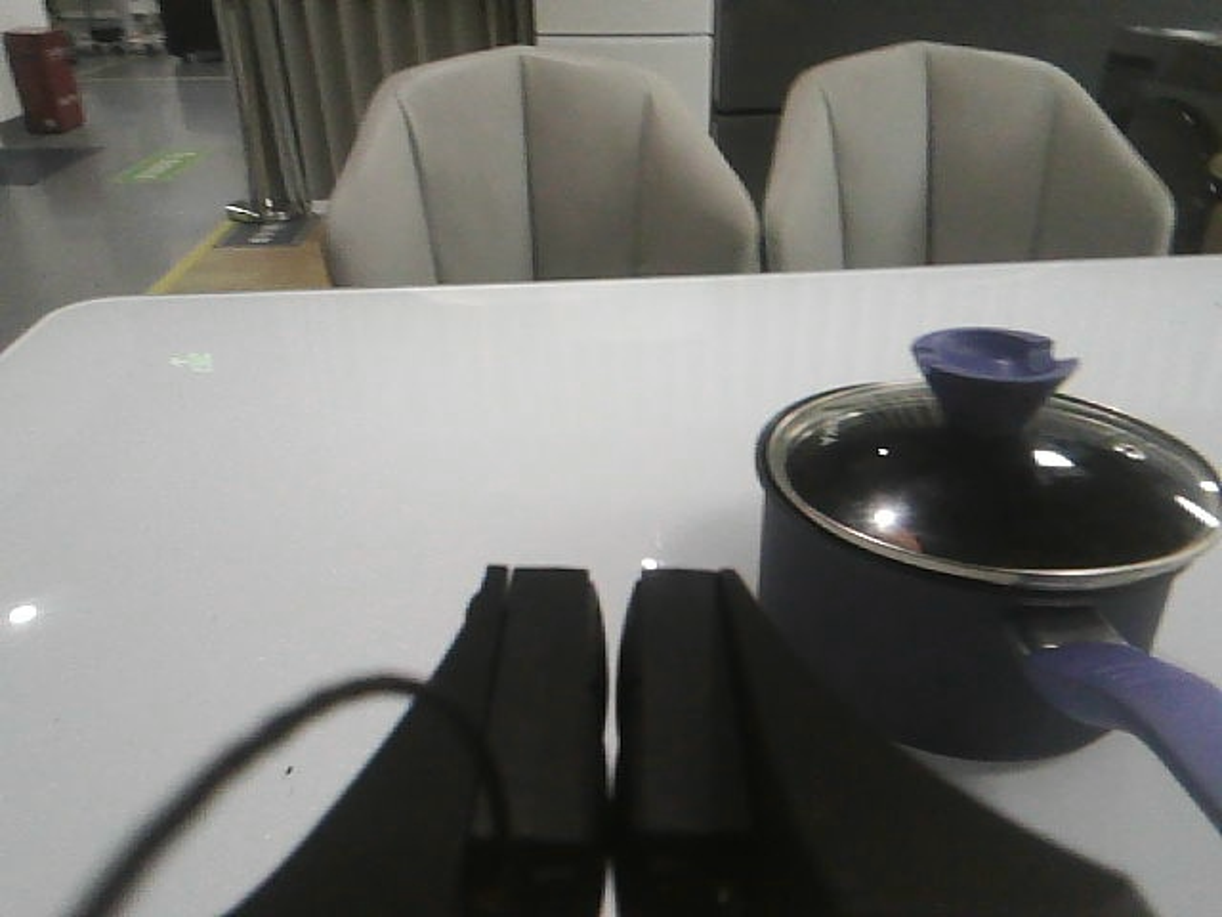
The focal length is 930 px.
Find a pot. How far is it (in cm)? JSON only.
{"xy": [944, 610], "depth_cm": 32.3}
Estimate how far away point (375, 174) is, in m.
1.016
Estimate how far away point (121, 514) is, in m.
0.519
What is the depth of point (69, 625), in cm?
43.6
